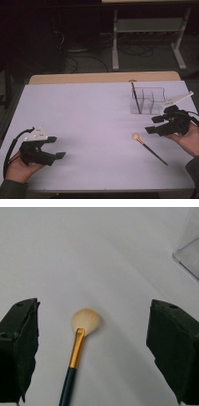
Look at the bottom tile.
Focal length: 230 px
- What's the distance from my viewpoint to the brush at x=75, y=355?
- 19 cm.
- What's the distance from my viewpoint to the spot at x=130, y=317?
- 21 cm.
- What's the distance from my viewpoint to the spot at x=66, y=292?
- 22 cm.
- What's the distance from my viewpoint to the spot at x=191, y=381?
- 8 cm.
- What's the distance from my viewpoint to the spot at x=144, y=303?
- 21 cm.
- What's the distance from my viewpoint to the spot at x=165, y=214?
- 26 cm.
